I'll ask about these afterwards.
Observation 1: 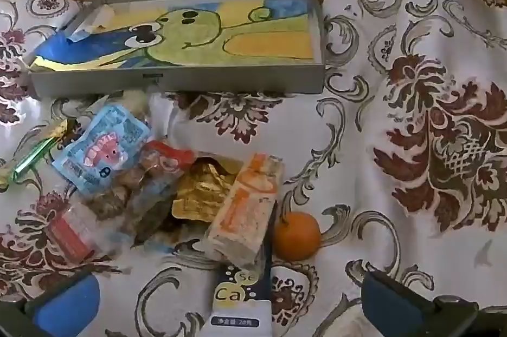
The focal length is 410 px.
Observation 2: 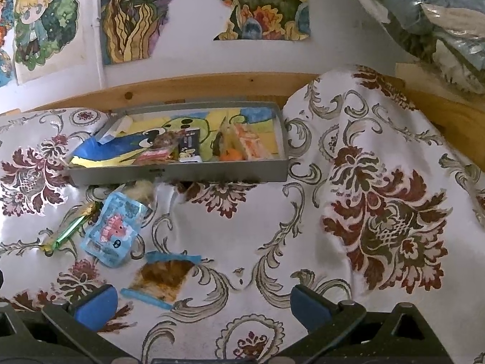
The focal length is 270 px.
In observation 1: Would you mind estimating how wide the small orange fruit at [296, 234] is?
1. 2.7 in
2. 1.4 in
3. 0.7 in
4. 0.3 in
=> 2. 1.4 in
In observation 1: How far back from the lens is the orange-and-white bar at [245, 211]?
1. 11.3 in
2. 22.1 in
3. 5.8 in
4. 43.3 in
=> 1. 11.3 in
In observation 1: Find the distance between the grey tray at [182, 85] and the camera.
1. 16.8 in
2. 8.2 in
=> 1. 16.8 in
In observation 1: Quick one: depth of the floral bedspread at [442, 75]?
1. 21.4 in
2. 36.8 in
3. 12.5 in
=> 3. 12.5 in
